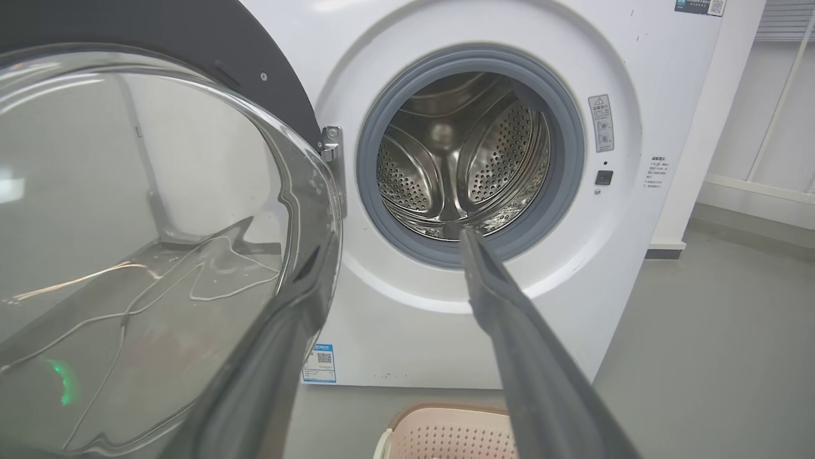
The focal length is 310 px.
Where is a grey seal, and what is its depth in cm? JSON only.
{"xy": [567, 127], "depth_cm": 44.4}
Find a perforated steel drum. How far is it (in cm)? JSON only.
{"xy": [458, 159], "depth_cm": 84.9}
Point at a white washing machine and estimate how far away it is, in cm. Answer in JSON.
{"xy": [632, 267], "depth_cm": 51.5}
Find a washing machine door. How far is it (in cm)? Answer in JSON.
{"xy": [191, 39], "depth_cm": 23.6}
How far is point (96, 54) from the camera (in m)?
0.19
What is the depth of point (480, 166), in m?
0.85
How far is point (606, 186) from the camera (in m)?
0.48
